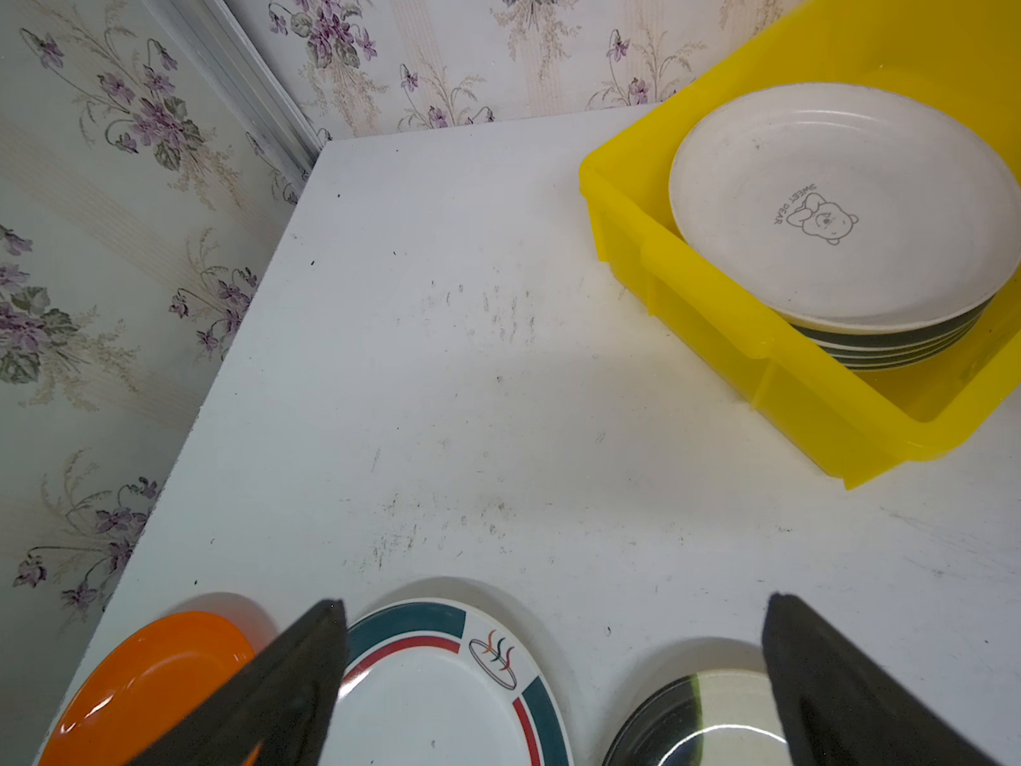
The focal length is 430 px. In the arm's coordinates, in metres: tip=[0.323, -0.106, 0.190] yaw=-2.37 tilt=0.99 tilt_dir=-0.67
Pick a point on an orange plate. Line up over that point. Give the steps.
Orange plate: pixel (176, 660)
Spot straight below the gripper: (615, 634)
Offset right in the picture ≈ -0.287 m
Offset up in the picture ≈ -0.011 m
Picture right, in the arm's axes = (cos(yaw), sin(yaw)) = (cos(-2.37), sin(-2.37)) = (-0.717, -0.697)
Picture up, in the arm's axes = (-sin(yaw), cos(yaw)) = (0.697, -0.717)
Move = offset right × picture right + offset up × picture up = -0.287 × (-0.717, -0.697) + (-0.011) × (0.697, -0.717) = (0.198, 0.208) m
Target = tip + move = (0.323, -0.106) + (0.198, 0.208) = (0.521, 0.102) m
Length of the move = √(0.198² + 0.208²) = 0.287 m
Lined up before moving (within 0.02 m)? 0.287 ≥ 0.02, so no
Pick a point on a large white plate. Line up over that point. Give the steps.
Large white plate: pixel (843, 198)
Spot straight below the gripper: (615, 634)
Offset right in the picture ≈ 0.175 m
Offset up in the picture ≈ 0.233 m
Picture right, in the arm's axes = (cos(yaw), sin(yaw)) = (cos(-2.37), sin(-2.37)) = (-0.717, -0.697)
Picture up, in the arm's axes = (-sin(yaw), cos(yaw)) = (0.697, -0.717)
Move = offset right × picture right + offset up × picture up = 0.175 × (-0.717, -0.697) + 0.233 × (0.697, -0.717) = (0.037, -0.289) m
Target = tip + move = (0.323, -0.106) + (0.037, -0.289) = (0.360, -0.395) m
Length of the move = √(0.037² + (-0.289)²) = 0.291 m
Lined up before moving (within 0.02 m)? 0.291 ≥ 0.02, so no
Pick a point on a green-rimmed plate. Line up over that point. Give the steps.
Green-rimmed plate: pixel (707, 722)
Spot straight below the gripper: (615, 634)
Offset right in the picture ≈ 0.046 m
Offset up in the picture ≈ -0.039 m
Picture right, in the arm's axes = (cos(yaw), sin(yaw)) = (cos(-2.37), sin(-2.37)) = (-0.717, -0.697)
Picture up, in the arm's axes = (-sin(yaw), cos(yaw)) = (0.697, -0.717)
Move = offset right × picture right + offset up × picture up = 0.046 × (-0.717, -0.697) + (-0.039) × (0.697, -0.717) = (-0.060, -0.004) m
Target = tip + move = (0.323, -0.106) + (-0.060, -0.004) = (0.263, -0.110) m
Length of the move = √((-0.060)² + (-0.004)²) = 0.060 m
Lined up before moving (within 0.02 m)? 0.060 ≥ 0.02, so no
